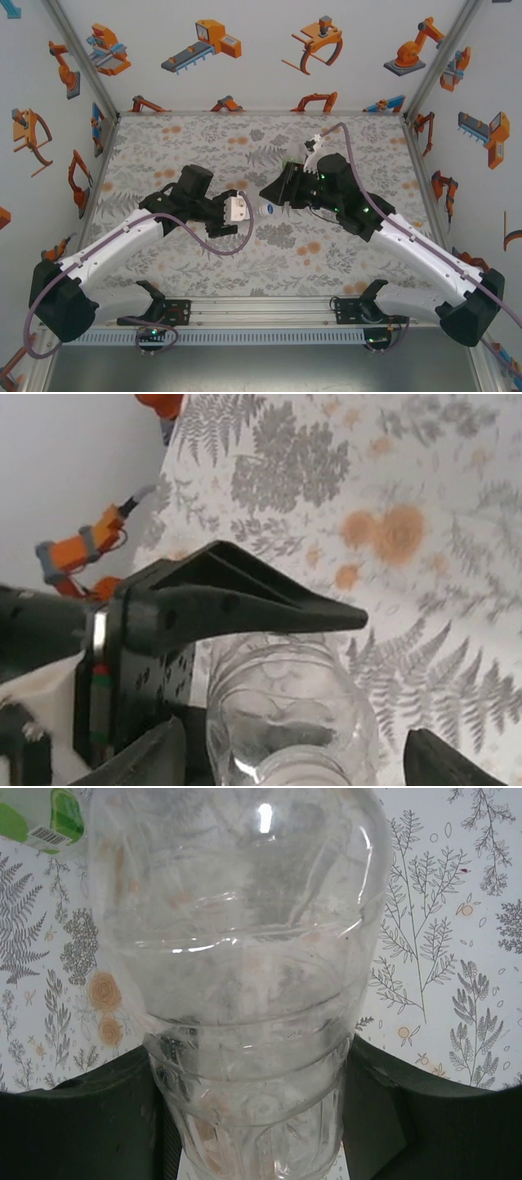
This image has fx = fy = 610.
Operator: Along the approach axis only, how far from the fingertips to the bottle at (276, 700)?
Robot: 1.6 inches.
Operator: The bottle at (276, 700) sideways from the fingers: how far?
Robot: Left 0.3 inches.
